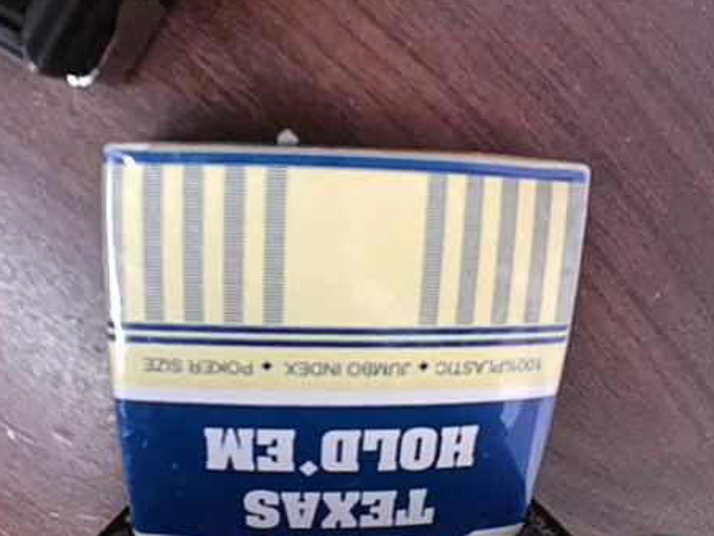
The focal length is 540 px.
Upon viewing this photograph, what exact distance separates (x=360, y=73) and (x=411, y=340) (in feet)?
0.140

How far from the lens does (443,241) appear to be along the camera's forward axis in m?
0.070

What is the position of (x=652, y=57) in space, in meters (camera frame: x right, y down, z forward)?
(0.059, -0.040, 0.089)

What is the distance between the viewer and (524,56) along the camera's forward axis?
86 millimetres

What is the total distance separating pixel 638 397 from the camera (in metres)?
0.104

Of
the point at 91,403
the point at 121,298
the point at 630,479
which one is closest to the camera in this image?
the point at 121,298

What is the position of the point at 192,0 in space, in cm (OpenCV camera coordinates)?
(-2.6, -4.3, 7.6)

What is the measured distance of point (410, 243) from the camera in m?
0.069

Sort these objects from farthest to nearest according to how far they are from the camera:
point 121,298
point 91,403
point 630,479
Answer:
point 630,479, point 91,403, point 121,298

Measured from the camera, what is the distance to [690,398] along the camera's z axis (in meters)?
0.108

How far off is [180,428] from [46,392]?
0.118ft

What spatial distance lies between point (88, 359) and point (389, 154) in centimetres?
6.2

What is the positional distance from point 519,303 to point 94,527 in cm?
9.2

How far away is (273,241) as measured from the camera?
0.218ft

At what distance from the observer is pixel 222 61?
0.079 meters

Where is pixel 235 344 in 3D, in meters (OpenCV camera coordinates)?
(-0.016, 0.010, 0.068)

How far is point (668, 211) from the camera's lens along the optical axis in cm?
9.6

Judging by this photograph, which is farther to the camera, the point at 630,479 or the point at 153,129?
the point at 630,479

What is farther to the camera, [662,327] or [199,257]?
[662,327]

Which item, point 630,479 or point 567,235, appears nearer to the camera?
point 567,235

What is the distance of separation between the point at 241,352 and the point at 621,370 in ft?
0.257

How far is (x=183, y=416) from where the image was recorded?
0.226 feet

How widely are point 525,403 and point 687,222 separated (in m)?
0.057
